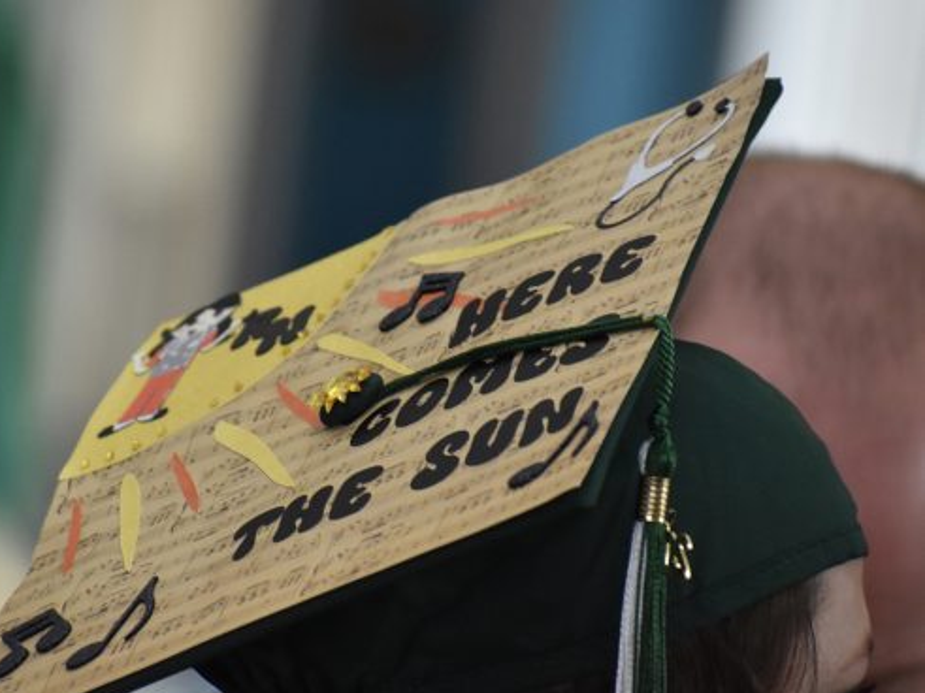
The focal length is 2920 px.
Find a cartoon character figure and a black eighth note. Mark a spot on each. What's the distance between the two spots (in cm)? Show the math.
Cartoon character figure: at (174, 360), depth ~ 113.1 cm
Black eighth note: at (545, 464), depth ~ 91.1 cm
Offset across the image ~ 13.6 cm
Depth offset = 113.1 - 91.1 = 22.0 cm
Straight-line distance = sqrt(offset across the image**2 + depth offset**2) = sqrt(13.6**2 + 22.0**2) = 25.9 cm
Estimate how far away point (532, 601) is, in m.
0.959
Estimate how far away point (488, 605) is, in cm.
96.3
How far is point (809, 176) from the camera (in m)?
1.379
